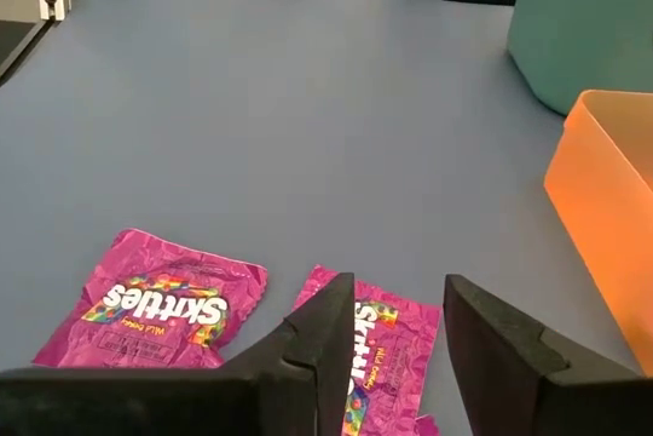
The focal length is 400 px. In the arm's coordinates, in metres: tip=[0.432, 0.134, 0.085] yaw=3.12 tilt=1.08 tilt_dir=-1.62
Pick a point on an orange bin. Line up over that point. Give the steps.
Orange bin: at (636, 188)
Going straight down, the gripper lands at: (380, 391)
Offset right in the image: about 0.126 m
Offset up in the image: about 0.082 m
Image right, in the arm's axes = (cos(yaw), sin(yaw)) = (cos(3.12), sin(3.12)) = (-1.000, 0.022)
Image up, in the arm's axes = (-sin(yaw), cos(yaw)) = (-0.022, -1.000)
Move = offset right * image right + offset up * image up = 0.126 * (-1.000, 0.022) + 0.082 * (-0.022, -1.000) = (-0.128, -0.079) m
Goal = tip + move = (0.432, 0.134) + (-0.128, -0.079) = (0.304, 0.055) m
Distance to move = sqrt((-0.128)^2 + (-0.079)^2) = 0.150 m
Lined up already (within 0.02 m)? 0.150 >= 0.02, so no
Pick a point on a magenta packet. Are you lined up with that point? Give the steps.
Magenta packet: at (168, 298)
Going straight down, the gripper lands at: (380, 391)
Offset right in the image: about -0.101 m
Offset up in the image: about 0.036 m
Image right, in the arm's axes = (cos(yaw), sin(yaw)) = (cos(3.12), sin(3.12)) = (-1.000, 0.022)
Image up, in the arm's axes = (-sin(yaw), cos(yaw)) = (-0.022, -1.000)
Move = offset right * image right + offset up * image up = -0.101 * (-1.000, 0.022) + 0.036 * (-0.022, -1.000) = (0.100, -0.038) m
Goal = tip + move = (0.432, 0.134) + (0.100, -0.038) = (0.532, 0.096) m
Distance to move = sqrt(0.100^2 + (-0.038)^2) = 0.107 m
Lined up (within 0.02 m)? 0.107 >= 0.02, so no
